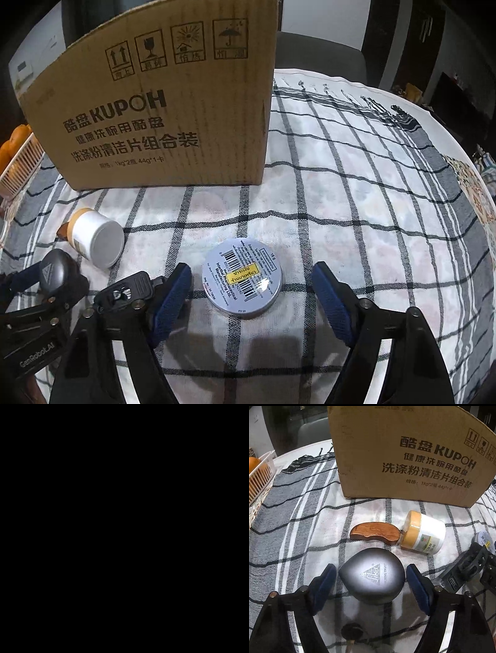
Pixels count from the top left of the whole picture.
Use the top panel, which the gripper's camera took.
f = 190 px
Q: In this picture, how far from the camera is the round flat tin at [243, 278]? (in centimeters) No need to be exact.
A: 11 centimeters.
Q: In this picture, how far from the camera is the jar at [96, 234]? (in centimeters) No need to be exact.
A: 10 centimeters.
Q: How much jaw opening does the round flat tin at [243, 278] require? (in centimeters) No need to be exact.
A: 5 centimeters.
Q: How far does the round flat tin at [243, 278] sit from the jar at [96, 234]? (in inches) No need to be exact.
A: 4 inches.
